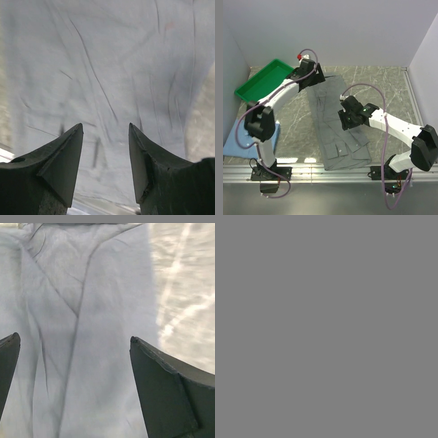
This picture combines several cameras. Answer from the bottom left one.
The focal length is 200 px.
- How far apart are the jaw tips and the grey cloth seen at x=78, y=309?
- Looks like 15.9 cm.
